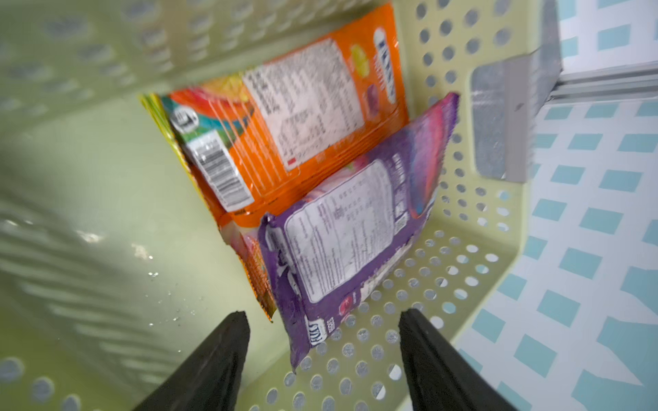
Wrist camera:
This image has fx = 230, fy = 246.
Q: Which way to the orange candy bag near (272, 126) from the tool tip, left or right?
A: Left
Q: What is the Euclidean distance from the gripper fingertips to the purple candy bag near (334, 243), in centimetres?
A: Roughly 3.5 centimetres
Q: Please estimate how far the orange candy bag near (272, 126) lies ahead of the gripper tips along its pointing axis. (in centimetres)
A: Roughly 5.1 centimetres
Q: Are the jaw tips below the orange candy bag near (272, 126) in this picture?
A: Yes
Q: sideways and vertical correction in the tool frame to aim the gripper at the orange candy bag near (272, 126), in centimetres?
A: 2.6 centimetres to the left, 6.8 centimetres up
